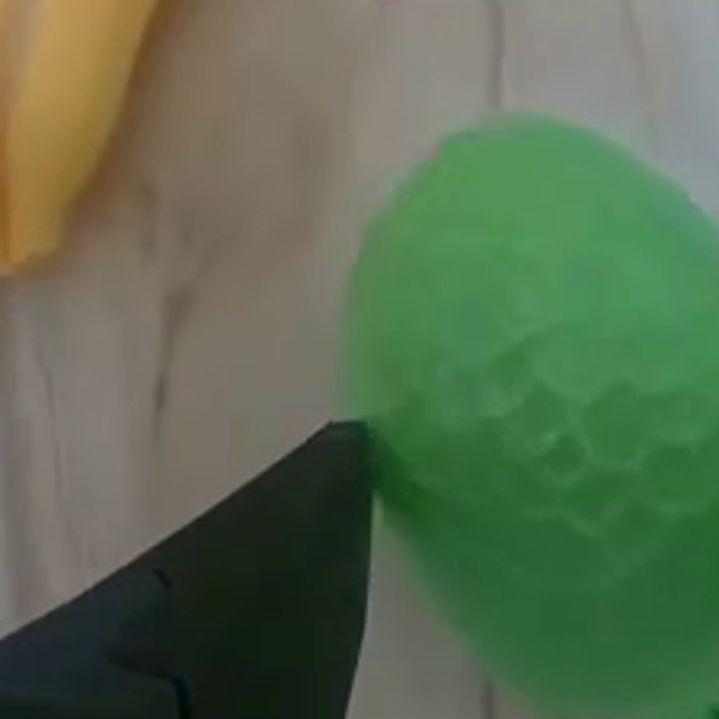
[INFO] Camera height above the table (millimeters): 145
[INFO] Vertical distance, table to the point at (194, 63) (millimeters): 0
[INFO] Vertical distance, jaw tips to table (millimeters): 35
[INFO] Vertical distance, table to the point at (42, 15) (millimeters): 27
